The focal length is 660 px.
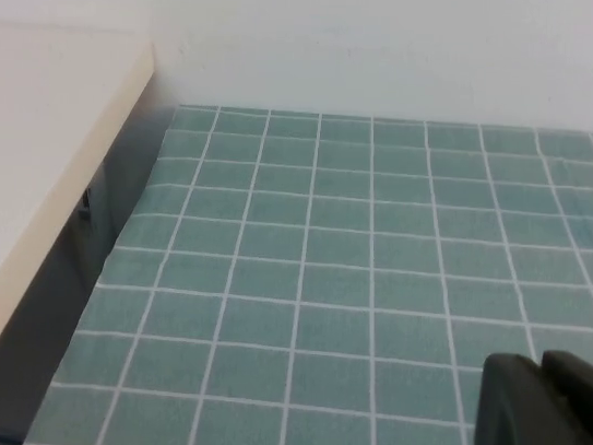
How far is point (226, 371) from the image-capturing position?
1.247ft

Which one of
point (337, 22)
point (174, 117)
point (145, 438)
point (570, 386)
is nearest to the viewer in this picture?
point (570, 386)

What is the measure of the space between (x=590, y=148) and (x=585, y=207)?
0.092 meters

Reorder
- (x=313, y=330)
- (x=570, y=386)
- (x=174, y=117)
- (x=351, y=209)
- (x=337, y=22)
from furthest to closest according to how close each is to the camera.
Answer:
1. (x=174, y=117)
2. (x=337, y=22)
3. (x=351, y=209)
4. (x=313, y=330)
5. (x=570, y=386)

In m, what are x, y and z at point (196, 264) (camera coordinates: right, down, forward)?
(-0.069, 0.028, 0.451)

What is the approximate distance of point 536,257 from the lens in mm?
468

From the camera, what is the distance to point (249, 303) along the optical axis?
42.3 cm

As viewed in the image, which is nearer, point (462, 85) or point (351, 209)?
point (351, 209)

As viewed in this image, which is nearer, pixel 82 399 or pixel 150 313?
pixel 82 399

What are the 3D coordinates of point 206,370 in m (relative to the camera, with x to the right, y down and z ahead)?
(-0.052, 0.085, 0.380)

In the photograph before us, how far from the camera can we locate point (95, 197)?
603 millimetres

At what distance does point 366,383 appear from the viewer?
0.377 metres

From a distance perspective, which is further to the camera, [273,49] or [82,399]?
[273,49]

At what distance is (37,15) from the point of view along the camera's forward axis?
0.580 meters

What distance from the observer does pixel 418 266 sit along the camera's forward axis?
0.456 meters

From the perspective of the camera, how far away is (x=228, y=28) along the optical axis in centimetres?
57.2

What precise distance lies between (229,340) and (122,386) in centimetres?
6.7

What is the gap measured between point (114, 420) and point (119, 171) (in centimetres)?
36.7

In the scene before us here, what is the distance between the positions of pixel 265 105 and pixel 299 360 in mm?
296

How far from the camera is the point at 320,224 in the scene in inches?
19.27

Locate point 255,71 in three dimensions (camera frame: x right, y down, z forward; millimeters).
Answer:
(-37, -135, 595)

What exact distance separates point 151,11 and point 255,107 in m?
0.122

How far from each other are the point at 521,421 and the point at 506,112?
548mm
